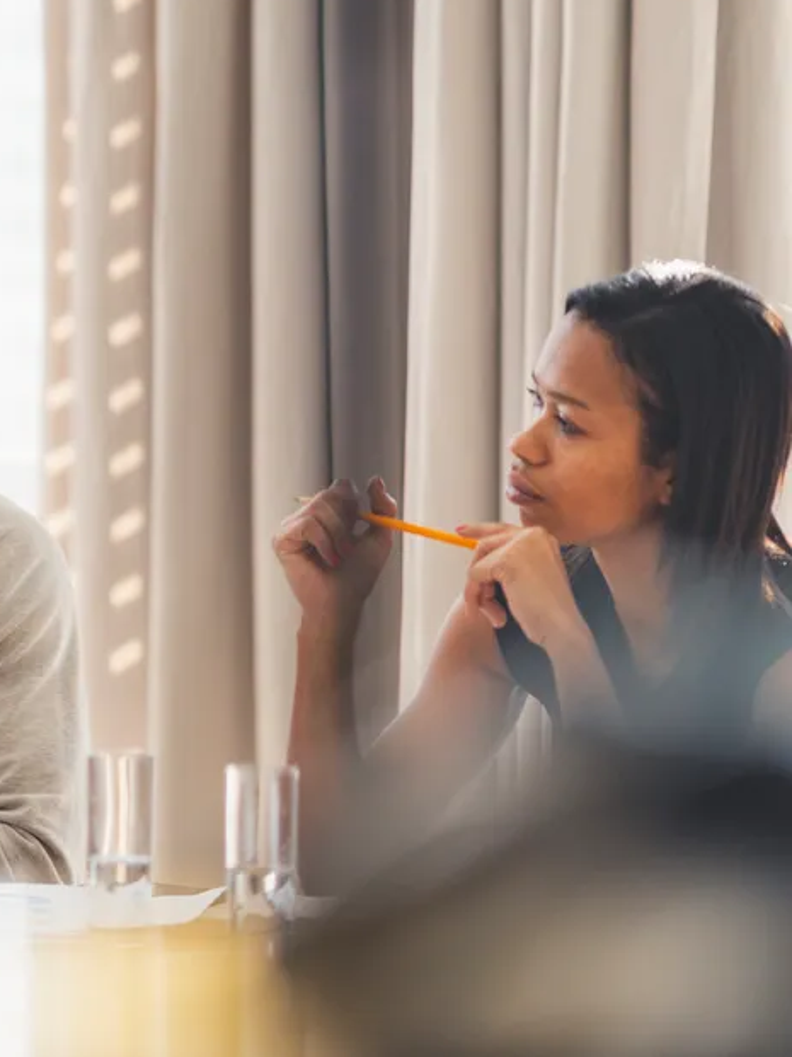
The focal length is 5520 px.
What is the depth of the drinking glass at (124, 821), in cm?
356.7
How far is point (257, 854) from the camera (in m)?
3.548
